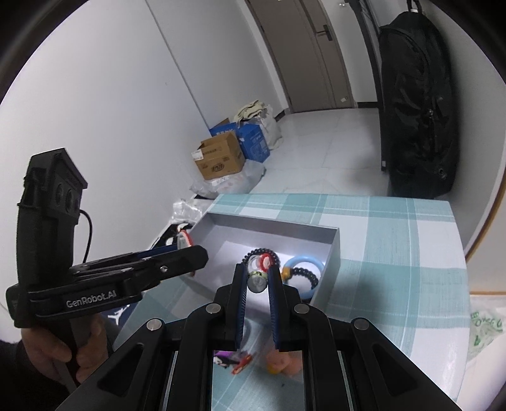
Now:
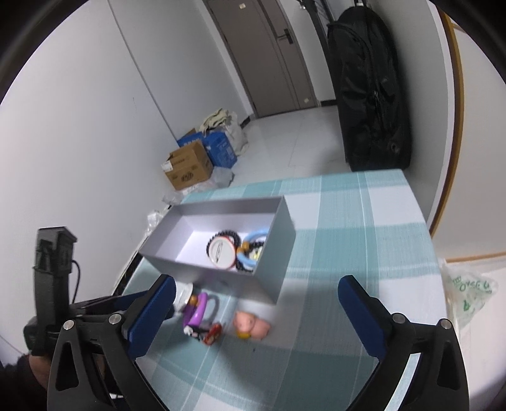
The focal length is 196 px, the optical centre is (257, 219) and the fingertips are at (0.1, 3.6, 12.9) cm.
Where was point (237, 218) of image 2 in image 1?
[279, 239]
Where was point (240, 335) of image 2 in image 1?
[271, 370]
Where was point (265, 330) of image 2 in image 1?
[298, 368]
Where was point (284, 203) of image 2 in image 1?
[338, 235]
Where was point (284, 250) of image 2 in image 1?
[330, 285]
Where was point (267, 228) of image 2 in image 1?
[316, 258]
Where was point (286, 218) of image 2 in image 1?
[337, 252]
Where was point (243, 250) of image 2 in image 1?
[284, 277]
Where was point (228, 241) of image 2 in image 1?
[266, 261]
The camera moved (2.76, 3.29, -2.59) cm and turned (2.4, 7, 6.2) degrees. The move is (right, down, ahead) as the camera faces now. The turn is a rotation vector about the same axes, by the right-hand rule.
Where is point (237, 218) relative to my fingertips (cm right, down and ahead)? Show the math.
Same point in image 1: (279, 239)
Lens distortion: small
With the camera's turn undone = (279, 239) rotated by (-2.4, -7, -6.2) degrees = (258, 246)
Disparity in y = 246 - 218 = 28 px
Pixels from centre = 246 - 219 = 27 px
Depth = (focal length * move down - pixels from centre * move ahead) / disparity = (196 * 3.29 - 27 * (-2.59)) / 28 = (644.84 - (-69.93)) / 28 = 714.77 / 28 = 25.5 cm
Right of the camera = (x - centre x) * depth / focal length = (237 - 257) * 25.5 / 196 = -2.6 cm
Down from the camera = (y - centre y) * depth / focal length = (218 - 219) * 25.5 / 196 = -0.1 cm
From the fingertips = (right, down, depth) - fingertips = (-2.6, -0.1, 25.5) - (0.1, 3.6, 12.9) = (-2.7, -3.7, 12.6) cm
Between the fingers? no
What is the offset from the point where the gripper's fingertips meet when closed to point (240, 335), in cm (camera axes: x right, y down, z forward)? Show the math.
Same point in image 1: (271, 370)
Lens distortion: too large to triangulate
Estimated depth ≈ 16.2 cm
Right of the camera ≈ -1.6 cm
Down from the camera ≈ 11.0 cm
From the fingertips = (right, down, depth) - fingertips = (-1.6, 11.0, 16.2) - (0.1, 3.6, 12.9) = (-1.7, 7.4, 3.3) cm
Between the fingers? no
